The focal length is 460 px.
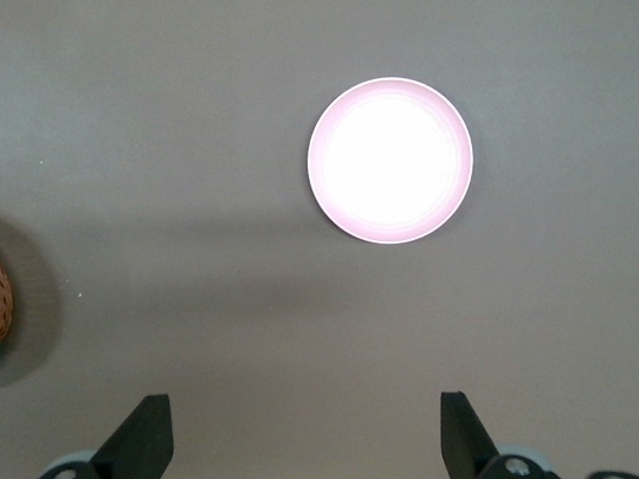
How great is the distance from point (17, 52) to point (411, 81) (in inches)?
19.27

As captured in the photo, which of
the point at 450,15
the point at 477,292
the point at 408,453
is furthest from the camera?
the point at 408,453

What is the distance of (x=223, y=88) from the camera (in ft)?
1.86

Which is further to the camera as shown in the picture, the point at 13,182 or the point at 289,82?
the point at 13,182

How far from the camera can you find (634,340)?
58.5 centimetres

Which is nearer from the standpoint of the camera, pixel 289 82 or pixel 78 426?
pixel 289 82

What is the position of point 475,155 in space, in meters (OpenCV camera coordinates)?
(0.194, -0.105, 0.561)

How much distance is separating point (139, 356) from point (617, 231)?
651mm

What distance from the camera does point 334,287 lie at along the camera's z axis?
60.0cm

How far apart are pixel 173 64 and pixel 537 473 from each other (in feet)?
1.92

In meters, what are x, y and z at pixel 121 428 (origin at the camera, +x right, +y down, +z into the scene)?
(-0.055, 0.053, 0.129)

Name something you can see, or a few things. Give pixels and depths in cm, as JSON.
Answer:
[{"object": "pink plate", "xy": [391, 159], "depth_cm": 56.3}]

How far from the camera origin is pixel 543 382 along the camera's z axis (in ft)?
1.98

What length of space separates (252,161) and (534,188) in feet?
1.17

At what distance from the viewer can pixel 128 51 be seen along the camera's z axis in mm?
569

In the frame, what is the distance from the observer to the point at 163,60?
56.8cm

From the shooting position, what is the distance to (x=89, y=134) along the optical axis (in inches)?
23.16

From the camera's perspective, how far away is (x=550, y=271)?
0.58 m
